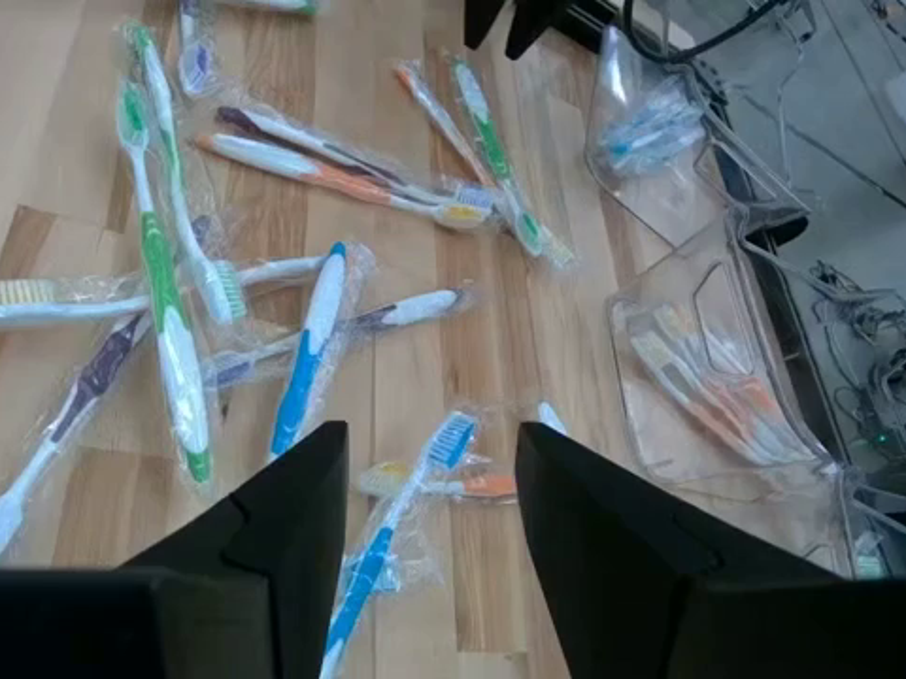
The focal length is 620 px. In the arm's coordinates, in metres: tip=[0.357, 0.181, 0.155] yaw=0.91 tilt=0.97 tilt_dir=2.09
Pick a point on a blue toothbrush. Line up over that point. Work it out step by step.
Blue toothbrush: pixel (444, 449)
Spot straight below the gripper: (191, 571)
Error right in the picture ≈ 0.099 m
Error up in the picture ≈ 0.057 m
Picture right, in the arm's axes = (cos(yaw), sin(yaw)) = (cos(0.91), sin(0.91)) = (0.614, 0.790)
Picture up, in the arm's axes = (-sin(yaw), cos(yaw)) = (-0.790, 0.614)
Move = error right * picture right + error up * picture up = 0.099 * (0.614, 0.790) + 0.057 * (-0.790, 0.614) = (0.016, 0.113) m
New position = tip + move = (0.357, 0.181) + (0.016, 0.113) = (0.373, 0.294) m
Length of the move = sqrt(0.016^2 + 0.113^2) = 0.114 m
Lined up already (within 0.02 m)? 0.114 >= 0.02, so no
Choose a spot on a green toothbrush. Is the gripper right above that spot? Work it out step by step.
Green toothbrush: pixel (176, 342)
Spot straight below the gripper: (191, 571)
Error right in the picture ≈ -0.025 m
Error up in the picture ≈ 0.082 m
Picture right, in the arm's axes = (cos(yaw), sin(yaw)) = (cos(0.91), sin(0.91)) = (0.614, 0.790)
Picture up, in the arm's axes = (-sin(yaw), cos(yaw)) = (-0.790, 0.614)
Move = error right * picture right + error up * picture up = -0.025 * (0.614, 0.790) + 0.082 * (-0.790, 0.614) = (-0.080, 0.031) m
New position = tip + move = (0.357, 0.181) + (-0.080, 0.031) = (0.277, 0.212) m
Length of the move = sqrt((-0.080)^2 + 0.031^2) = 0.086 m
Lined up (within 0.02 m)? 0.086 >= 0.02, so no
